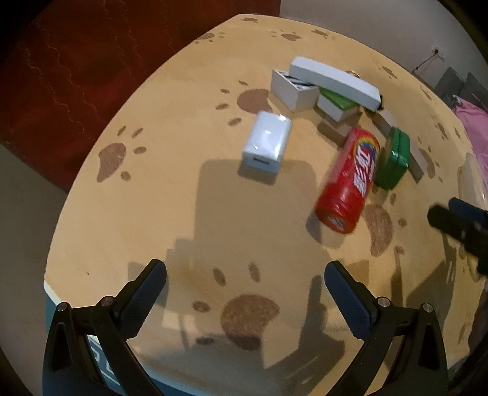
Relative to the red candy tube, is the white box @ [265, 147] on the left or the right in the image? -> Left
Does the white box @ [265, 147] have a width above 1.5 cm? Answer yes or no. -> Yes
